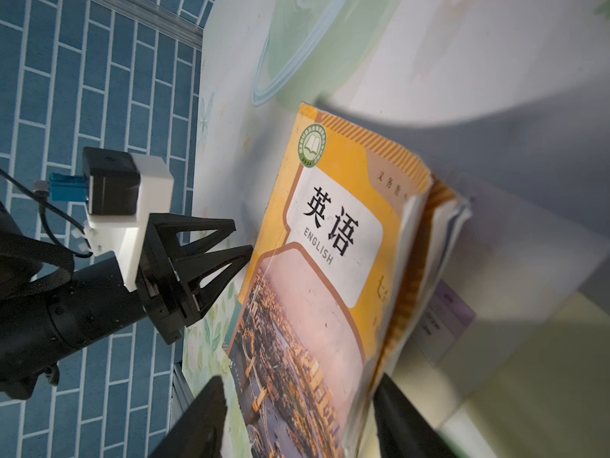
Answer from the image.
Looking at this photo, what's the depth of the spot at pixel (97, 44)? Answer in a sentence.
The spot at pixel (97, 44) sits about 49.9 cm away.
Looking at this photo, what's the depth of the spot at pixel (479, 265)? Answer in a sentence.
The spot at pixel (479, 265) sits about 10.8 cm away.
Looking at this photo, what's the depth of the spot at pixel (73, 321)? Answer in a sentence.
The spot at pixel (73, 321) sits about 17.6 cm away.
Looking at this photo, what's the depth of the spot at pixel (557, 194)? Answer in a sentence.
The spot at pixel (557, 194) sits about 9.1 cm away.
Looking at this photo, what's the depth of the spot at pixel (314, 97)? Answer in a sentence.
The spot at pixel (314, 97) sits about 20.7 cm away.
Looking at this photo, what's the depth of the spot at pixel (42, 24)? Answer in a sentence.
The spot at pixel (42, 24) sits about 45.0 cm away.
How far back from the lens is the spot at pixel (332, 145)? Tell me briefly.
Maybe 16.5 cm.
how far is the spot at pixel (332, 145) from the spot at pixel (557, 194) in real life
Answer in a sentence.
They're about 10.7 cm apart.
